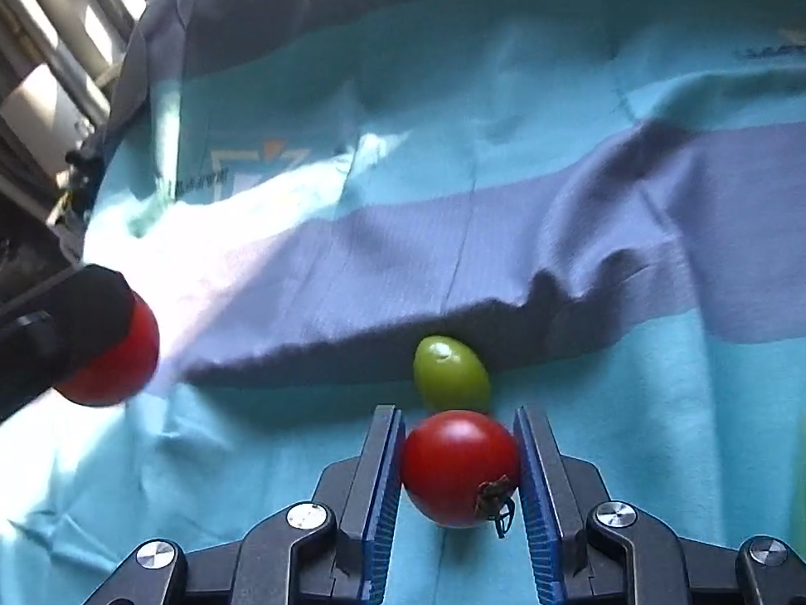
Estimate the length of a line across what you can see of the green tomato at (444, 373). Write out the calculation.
Real size ~ 3.6 cm
Endpoints: (413, 373), (487, 374)
Apparent size = sqrt((487 - 413)**2 + (374 - 373)**2) = 74 px
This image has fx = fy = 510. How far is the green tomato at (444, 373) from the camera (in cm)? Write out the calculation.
Distance = focal length * real size / apparent size = 510 * 3.6 / 74 = 24.8 cm
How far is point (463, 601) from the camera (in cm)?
18.8
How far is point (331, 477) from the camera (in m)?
0.09
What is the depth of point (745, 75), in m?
0.31
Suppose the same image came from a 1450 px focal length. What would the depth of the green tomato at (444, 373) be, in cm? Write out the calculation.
Distance = focal length * real size / apparent size = 1450 * 3.6 / 74 = 70.5 cm
